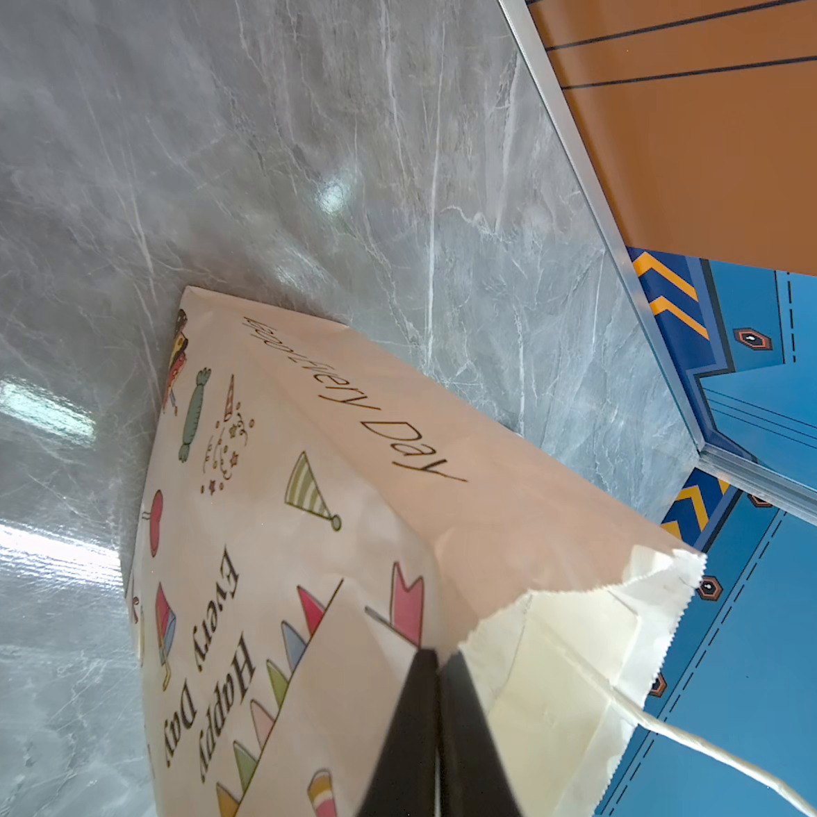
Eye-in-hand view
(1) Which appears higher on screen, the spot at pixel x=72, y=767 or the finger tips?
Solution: The finger tips
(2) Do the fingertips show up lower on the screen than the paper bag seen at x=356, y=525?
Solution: Yes
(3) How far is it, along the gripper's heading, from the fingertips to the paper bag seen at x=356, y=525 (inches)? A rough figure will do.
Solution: Around 1 inch
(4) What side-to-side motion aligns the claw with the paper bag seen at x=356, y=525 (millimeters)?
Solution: 20 millimeters to the left
